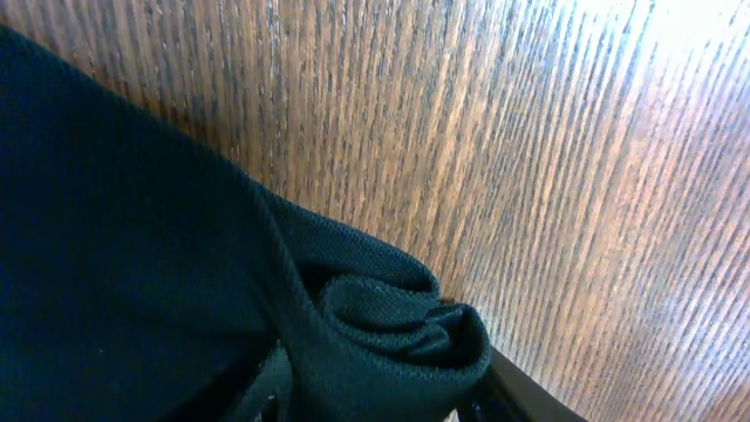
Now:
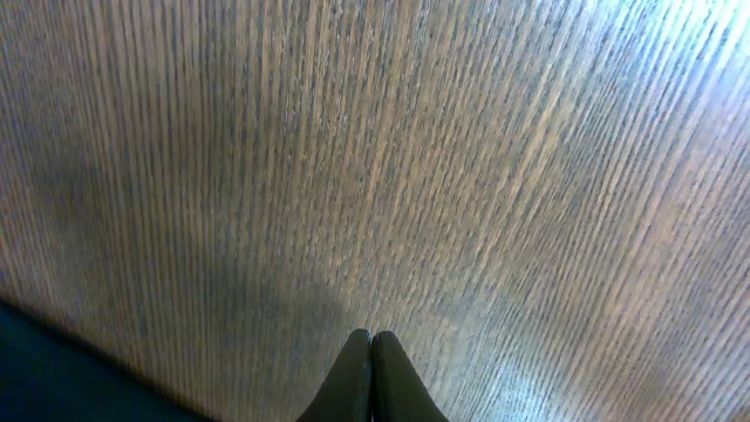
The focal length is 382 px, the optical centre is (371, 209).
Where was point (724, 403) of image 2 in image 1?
[693, 406]
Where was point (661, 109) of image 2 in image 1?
[590, 97]
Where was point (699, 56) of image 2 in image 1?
[625, 29]
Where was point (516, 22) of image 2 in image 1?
[395, 5]
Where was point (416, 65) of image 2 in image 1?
[277, 72]
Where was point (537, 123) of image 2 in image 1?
[444, 129]
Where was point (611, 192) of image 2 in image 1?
[545, 202]
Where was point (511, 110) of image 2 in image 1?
[409, 119]
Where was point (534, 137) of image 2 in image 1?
[444, 145]
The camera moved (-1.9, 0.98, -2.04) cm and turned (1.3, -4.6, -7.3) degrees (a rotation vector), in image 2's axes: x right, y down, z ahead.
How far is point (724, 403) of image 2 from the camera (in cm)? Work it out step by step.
Match in image 1: (693, 406)
Lens distortion: small
Corrected for the turn = (693, 406) rotated by (-1.3, 4.6, 7.3) degrees = (723, 477)
Parallax in y = 477 − 403 = 74 px
Pixels from centre = 477 − 209 = 268 px
Depth = (focal length × move down − pixels from centre × move ahead) ÷ parallax = (382 × 0.98 − 268 × (-2.04)) ÷ 74 = (374.36 − (-546.72)) ÷ 74 = 921.08 ÷ 74 = 12.4 cm
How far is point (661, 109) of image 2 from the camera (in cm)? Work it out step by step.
Match in image 1: (590, 97)
Lens distortion: small
Corrected for the turn = (590, 97) rotated by (-1.3, 4.6, 7.3) degrees = (644, 133)
Parallax in y = 133 − 109 = 24 px
Pixels from centre = 133 − 209 = -76 px
Depth = (focal length × move down − pixels from centre × move ahead) ÷ parallax = (382 × 0.98 − (-76) × (-2.04)) ÷ 24 = (374.36 − 155.04) ÷ 24 = 219.32 ÷ 24 = 9.1 cm
